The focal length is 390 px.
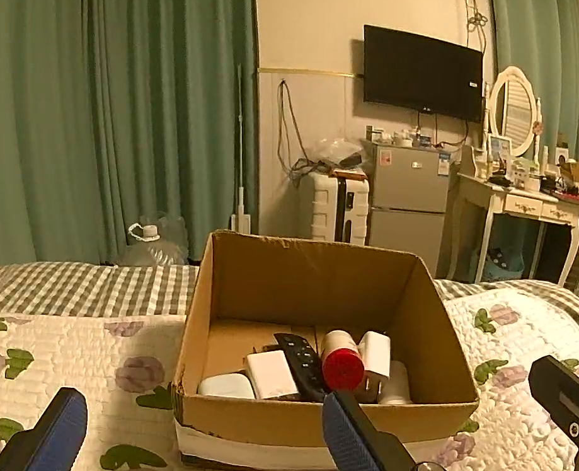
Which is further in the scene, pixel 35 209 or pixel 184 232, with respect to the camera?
pixel 184 232

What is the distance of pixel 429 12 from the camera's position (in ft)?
6.170

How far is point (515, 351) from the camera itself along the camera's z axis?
1.270ft

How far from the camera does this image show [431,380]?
1.032 feet

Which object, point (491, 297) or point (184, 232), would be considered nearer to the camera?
point (491, 297)

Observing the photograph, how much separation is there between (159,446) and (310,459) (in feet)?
0.407

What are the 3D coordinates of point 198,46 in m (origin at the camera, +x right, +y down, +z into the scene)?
(-0.444, -1.061, 1.930)

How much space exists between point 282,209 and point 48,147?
1.256 m

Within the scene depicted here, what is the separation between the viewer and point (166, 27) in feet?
6.139

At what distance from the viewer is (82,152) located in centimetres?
181.3

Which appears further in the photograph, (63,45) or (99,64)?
(99,64)

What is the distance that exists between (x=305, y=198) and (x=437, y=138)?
896mm

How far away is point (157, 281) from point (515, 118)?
7.435 ft

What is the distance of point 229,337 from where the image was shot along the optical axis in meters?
0.388

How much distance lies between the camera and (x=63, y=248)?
158.5cm

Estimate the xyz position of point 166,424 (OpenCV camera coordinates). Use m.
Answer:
(-0.100, 0.159, 0.287)

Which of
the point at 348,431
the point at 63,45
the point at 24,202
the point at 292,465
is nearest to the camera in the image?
the point at 348,431

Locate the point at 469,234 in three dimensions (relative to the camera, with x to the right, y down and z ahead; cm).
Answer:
(103.7, -3.9, 206.1)

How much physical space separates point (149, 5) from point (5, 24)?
1.001 meters

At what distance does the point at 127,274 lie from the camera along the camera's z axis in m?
0.503

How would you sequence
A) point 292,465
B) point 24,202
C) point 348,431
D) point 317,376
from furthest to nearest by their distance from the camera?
1. point 24,202
2. point 317,376
3. point 292,465
4. point 348,431

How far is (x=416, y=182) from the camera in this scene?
176.6cm

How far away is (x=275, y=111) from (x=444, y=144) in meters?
0.973
